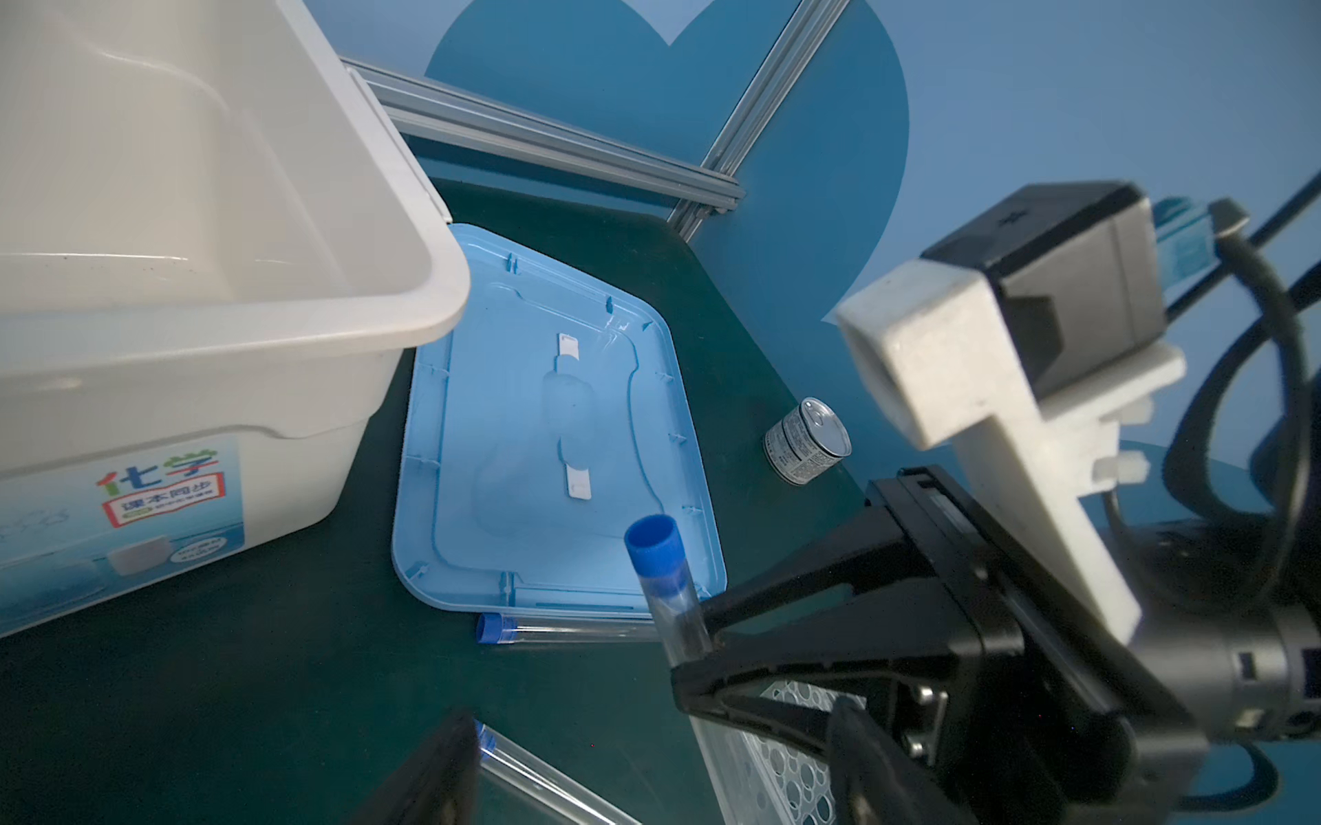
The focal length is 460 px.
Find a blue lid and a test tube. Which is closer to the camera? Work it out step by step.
Blue lid: at (548, 434), depth ≈ 36.1 cm
Test tube: at (506, 760), depth ≈ 24.3 cm
Compare the depths: 24.3 < 36.1
Closer to the camera: test tube
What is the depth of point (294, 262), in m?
0.211
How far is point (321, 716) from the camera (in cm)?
21.3
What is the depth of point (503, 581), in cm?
28.4
